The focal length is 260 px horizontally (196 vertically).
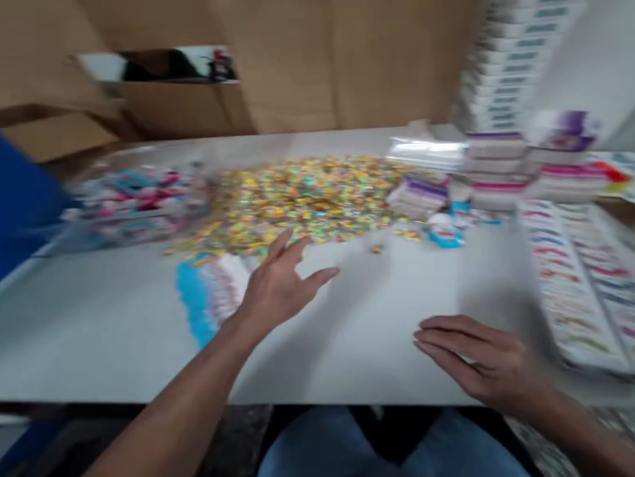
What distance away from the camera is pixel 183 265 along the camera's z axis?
21.69 inches

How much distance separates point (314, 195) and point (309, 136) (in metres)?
0.460

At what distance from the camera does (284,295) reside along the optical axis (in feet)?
1.054

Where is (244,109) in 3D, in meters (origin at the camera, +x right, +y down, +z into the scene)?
(-0.331, -0.776, 1.162)

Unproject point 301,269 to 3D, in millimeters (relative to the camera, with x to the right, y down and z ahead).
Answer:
(-28, 78, 522)

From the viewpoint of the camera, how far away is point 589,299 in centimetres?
35.0

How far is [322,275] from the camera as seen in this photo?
362mm

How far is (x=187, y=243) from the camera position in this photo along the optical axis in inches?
24.70

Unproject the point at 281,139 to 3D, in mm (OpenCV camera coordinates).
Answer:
(-119, -444, 863)

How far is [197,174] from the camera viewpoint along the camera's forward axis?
2.497ft

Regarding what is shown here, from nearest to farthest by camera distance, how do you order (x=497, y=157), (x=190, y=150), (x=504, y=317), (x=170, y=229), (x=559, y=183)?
(x=504, y=317)
(x=559, y=183)
(x=497, y=157)
(x=170, y=229)
(x=190, y=150)

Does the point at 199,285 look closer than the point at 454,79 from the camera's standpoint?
Yes

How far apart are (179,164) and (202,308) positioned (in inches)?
22.67

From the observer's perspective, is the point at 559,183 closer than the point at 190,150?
Yes

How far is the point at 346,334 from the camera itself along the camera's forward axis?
0.416 meters

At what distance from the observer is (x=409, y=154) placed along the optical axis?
2.500 ft

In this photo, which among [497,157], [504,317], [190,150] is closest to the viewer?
[504,317]

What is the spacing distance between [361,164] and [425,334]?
497 millimetres

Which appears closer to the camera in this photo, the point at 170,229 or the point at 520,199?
the point at 520,199

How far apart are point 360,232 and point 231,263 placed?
274 millimetres

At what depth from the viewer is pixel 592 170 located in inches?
18.84

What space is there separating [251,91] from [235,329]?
1.224m

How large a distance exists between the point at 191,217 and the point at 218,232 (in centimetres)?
10.7
